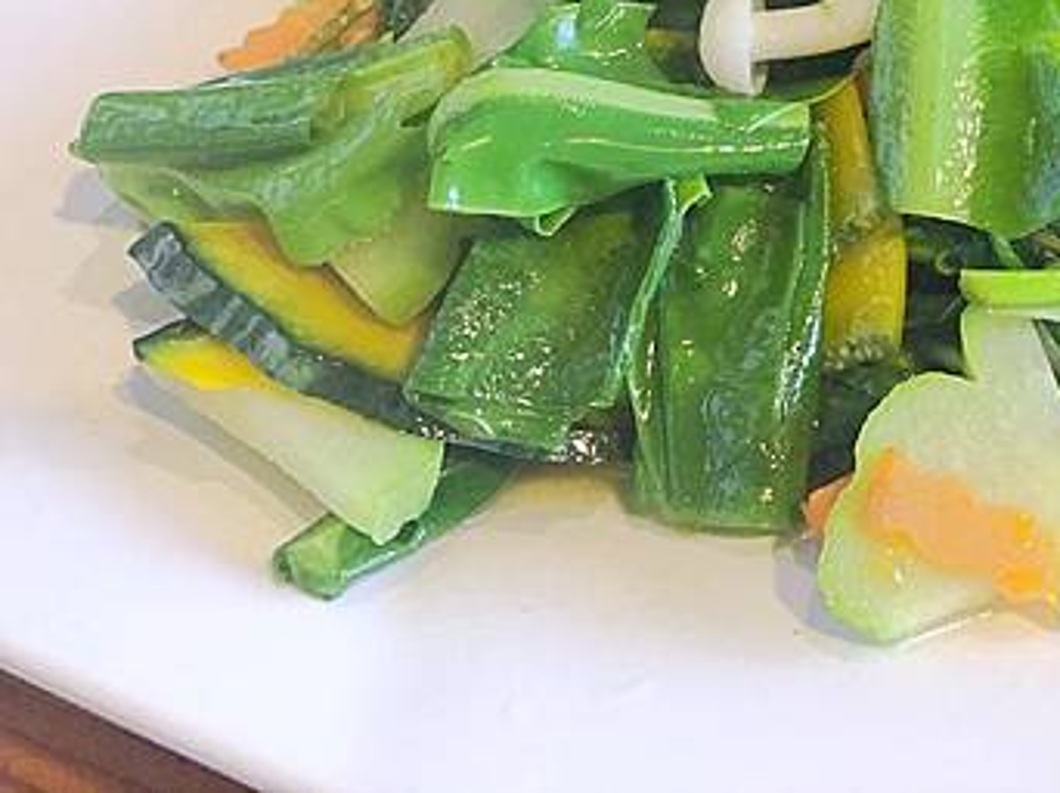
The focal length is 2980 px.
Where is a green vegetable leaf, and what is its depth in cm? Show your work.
Location: (593, 140)
Edges: (432, 147), (807, 131)
Size in pixels = √((807 − 432)² + (147 − 131)²) = 375 px
True size ≈ 4.6 cm
Distance from the camera = focal length × true size / size in pixels = 2980 × 4.6 / 375 = 36.6 cm
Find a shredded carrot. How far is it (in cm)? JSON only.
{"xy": [968, 531], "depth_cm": 35.1}
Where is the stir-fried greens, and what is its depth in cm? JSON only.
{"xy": [869, 119], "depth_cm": 37.8}
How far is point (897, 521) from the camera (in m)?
0.35
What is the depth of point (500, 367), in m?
0.37
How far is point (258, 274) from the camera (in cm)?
37.5
